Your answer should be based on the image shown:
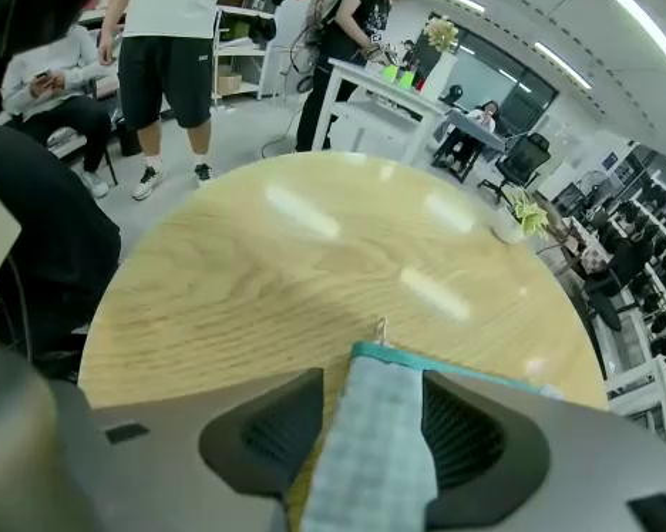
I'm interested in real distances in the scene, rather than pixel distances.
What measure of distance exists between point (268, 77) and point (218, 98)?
0.800m

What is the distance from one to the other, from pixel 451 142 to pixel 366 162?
2932mm

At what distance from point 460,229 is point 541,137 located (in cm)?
353.5

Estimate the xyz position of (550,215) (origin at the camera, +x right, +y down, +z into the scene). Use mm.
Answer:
(4235, -1029, 2901)

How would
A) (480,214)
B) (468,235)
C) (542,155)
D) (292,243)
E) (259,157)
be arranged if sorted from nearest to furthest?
(292,243), (468,235), (480,214), (259,157), (542,155)

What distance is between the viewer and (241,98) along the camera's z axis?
219.4cm

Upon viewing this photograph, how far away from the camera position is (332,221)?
20.1cm

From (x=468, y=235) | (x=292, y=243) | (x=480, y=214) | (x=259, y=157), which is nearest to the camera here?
(x=292, y=243)

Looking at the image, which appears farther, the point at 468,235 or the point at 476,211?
the point at 476,211

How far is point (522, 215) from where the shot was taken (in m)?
0.222

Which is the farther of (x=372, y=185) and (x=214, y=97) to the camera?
(x=214, y=97)

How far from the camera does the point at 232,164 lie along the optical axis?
143.0 cm

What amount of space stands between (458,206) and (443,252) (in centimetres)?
13.0

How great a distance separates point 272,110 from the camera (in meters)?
2.177

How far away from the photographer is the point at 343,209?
0.704ft

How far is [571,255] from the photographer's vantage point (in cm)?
151.0

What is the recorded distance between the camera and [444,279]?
19.1 centimetres

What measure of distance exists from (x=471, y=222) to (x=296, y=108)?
290.0 centimetres

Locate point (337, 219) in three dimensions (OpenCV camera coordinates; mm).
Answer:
(4, -44, 204)

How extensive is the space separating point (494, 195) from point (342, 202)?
11.623 feet

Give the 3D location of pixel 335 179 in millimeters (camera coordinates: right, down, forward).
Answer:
(1, -100, 242)

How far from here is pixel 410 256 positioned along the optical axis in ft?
0.649
